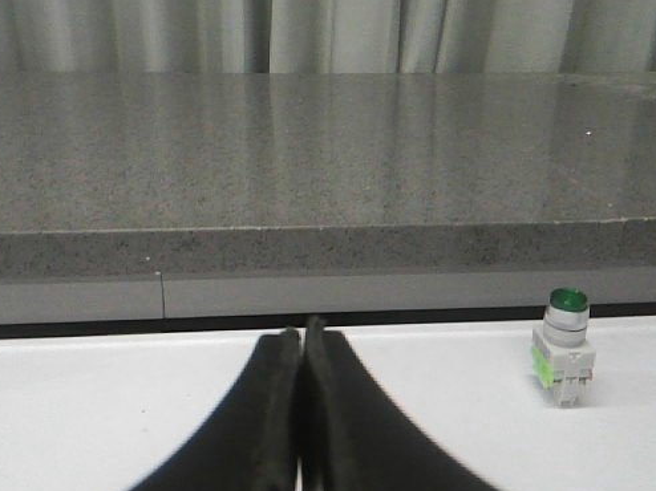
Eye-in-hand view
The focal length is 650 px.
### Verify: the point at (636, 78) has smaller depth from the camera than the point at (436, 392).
no

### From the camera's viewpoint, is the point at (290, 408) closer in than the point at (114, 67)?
yes

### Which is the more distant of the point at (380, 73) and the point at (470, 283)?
the point at (380, 73)

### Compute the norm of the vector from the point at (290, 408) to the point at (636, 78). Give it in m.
1.118 meters

